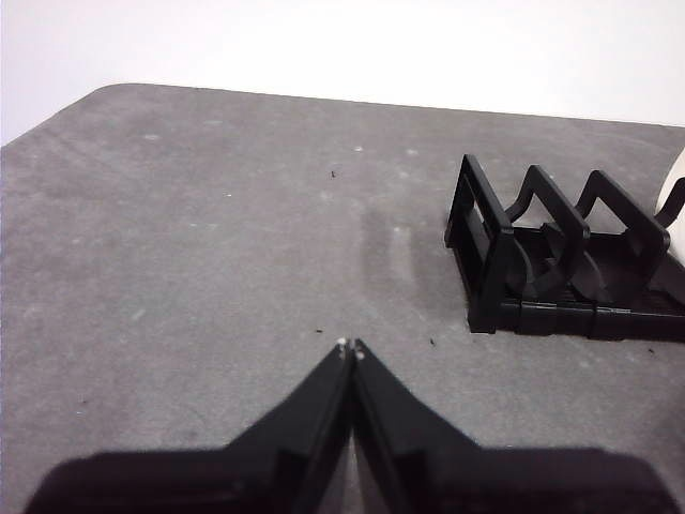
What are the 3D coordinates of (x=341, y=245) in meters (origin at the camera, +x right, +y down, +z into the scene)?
(-0.007, -0.010, 0.402)

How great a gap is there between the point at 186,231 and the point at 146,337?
0.126 meters

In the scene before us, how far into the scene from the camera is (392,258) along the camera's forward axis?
0.392 meters

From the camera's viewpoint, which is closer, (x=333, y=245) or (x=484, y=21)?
(x=333, y=245)

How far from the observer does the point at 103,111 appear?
0.633 meters

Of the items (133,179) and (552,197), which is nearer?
(552,197)

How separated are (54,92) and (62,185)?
1.239 feet

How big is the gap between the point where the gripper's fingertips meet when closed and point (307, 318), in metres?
0.192

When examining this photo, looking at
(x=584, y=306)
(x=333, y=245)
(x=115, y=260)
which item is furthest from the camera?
(x=333, y=245)

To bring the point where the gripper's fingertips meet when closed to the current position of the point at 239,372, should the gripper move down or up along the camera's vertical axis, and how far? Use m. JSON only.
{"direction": "down", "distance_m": 0.039}

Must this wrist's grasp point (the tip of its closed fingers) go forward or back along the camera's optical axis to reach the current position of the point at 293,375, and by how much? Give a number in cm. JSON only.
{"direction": "forward", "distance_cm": 14.8}

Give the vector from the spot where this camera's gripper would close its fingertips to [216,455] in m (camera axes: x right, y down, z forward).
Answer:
(-0.015, -0.004, -0.076)

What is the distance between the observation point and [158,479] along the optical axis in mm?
54

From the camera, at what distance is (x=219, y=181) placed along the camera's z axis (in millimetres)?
485

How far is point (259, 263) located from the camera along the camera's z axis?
1.213 feet

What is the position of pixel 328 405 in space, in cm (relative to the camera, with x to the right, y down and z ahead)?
(-0.4, 2.8, 9.3)

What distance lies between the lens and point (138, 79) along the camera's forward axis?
0.732m

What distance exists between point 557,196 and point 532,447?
0.521 feet

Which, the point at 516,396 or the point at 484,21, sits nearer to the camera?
the point at 516,396

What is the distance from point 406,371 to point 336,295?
81 mm

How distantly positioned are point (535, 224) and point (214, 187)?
1.000 feet

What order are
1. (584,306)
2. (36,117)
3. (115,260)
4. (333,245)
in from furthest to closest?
(36,117) > (333,245) > (115,260) > (584,306)

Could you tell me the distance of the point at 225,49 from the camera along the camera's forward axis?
2.339 ft

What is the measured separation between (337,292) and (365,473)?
24.7cm

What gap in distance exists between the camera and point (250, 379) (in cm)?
27.6

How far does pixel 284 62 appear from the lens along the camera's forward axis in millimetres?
725

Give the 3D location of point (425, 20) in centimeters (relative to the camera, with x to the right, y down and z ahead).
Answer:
(10.6, -33.6, 69.3)
